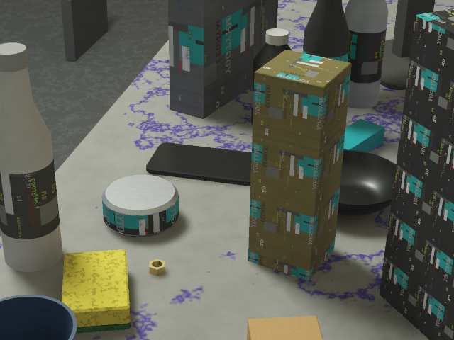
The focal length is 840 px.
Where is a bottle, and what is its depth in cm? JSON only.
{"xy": [25, 171], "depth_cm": 80.2}
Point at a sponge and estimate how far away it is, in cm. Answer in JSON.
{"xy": [97, 290], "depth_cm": 79.0}
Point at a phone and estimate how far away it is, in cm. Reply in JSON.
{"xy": [201, 163], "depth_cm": 104.7}
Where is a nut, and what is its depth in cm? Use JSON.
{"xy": [157, 267], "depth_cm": 85.4}
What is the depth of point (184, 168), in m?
1.037
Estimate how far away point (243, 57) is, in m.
1.230
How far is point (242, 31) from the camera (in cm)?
120.6
